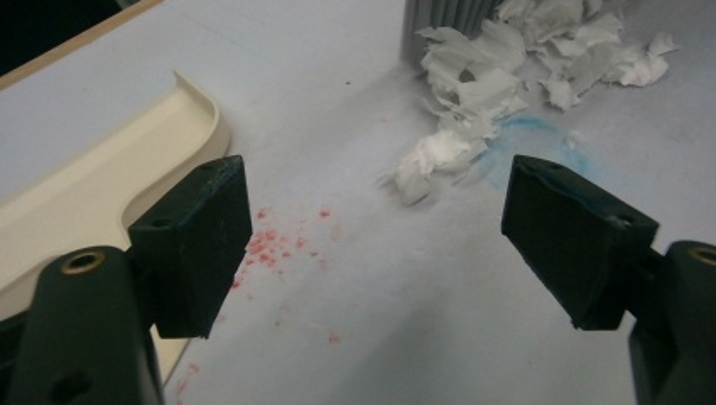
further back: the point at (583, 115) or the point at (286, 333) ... The point at (583, 115).
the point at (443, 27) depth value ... 20.0 cm.
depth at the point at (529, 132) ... 17.6 cm.
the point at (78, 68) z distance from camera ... 32.0 cm.
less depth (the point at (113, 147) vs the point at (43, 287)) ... The point at (43, 287).
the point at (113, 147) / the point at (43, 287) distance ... 20.7 cm.
